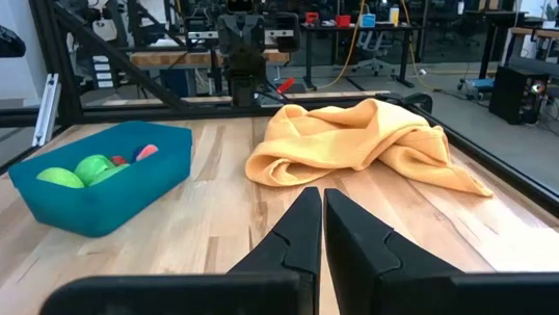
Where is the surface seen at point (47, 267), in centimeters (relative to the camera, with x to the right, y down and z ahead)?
(-22.3, 10.6, 33.9)

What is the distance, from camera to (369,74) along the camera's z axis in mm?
5035

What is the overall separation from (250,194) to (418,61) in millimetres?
5214

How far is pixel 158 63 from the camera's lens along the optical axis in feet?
5.437

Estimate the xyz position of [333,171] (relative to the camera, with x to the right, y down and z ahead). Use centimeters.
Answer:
(8.1, 2.0, 50.4)

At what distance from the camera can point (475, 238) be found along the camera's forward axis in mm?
357

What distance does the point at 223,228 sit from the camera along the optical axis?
1.275ft

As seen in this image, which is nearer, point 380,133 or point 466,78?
point 380,133

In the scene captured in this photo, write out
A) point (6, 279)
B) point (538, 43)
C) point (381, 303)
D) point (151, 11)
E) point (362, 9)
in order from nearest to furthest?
point (381, 303) → point (6, 279) → point (151, 11) → point (538, 43) → point (362, 9)

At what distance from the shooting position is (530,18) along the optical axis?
3.257 metres

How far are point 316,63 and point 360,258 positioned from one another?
515.9cm

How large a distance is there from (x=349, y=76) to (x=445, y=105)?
161.0cm

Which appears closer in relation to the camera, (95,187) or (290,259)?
(290,259)

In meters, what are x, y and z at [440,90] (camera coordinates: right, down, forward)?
(2.078, -0.860, 4.219)

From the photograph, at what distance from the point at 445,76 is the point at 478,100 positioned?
125.2 cm

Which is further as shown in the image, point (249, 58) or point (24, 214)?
point (249, 58)

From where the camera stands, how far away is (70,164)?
44.6 cm

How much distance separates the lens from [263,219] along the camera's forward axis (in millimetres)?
401

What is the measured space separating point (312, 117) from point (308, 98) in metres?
0.193

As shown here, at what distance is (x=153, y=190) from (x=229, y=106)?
1.228 feet

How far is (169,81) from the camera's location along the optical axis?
186.4cm

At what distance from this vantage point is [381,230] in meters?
0.074

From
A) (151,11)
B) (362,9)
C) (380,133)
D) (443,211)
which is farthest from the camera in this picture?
(362,9)
